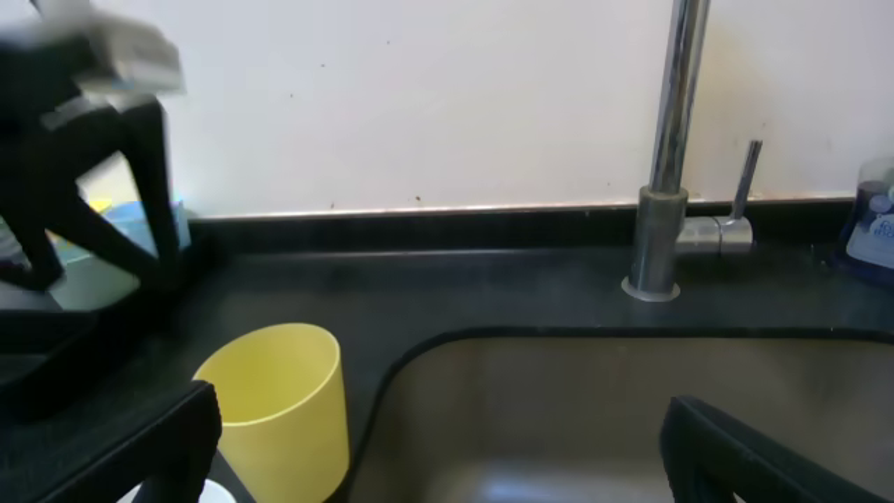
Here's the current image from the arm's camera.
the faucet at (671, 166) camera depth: 35.2 cm.
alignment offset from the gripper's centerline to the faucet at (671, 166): Right: 17.0 cm, down: 3.2 cm.
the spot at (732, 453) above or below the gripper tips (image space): Below.
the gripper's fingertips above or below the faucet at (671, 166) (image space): Below.
